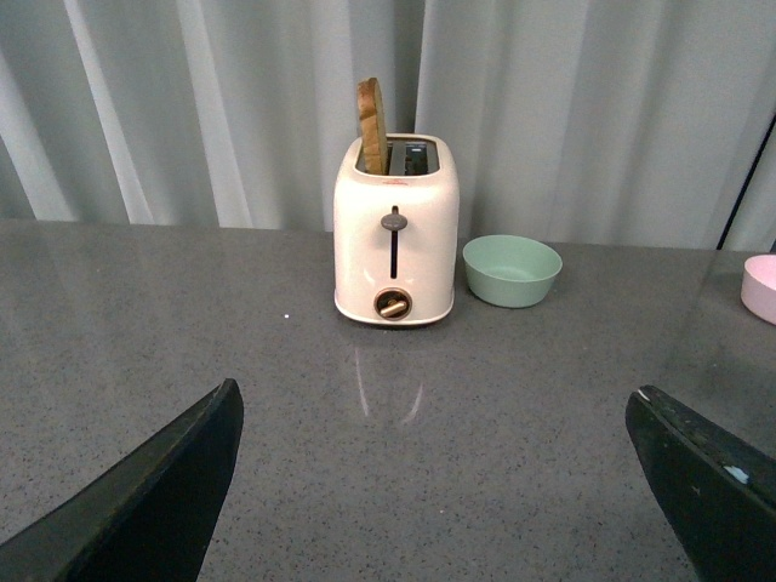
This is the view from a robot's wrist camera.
**Question:** Tell me how wide the toaster is. Roughly is fine.
**Answer:** Approx. 0.12 m

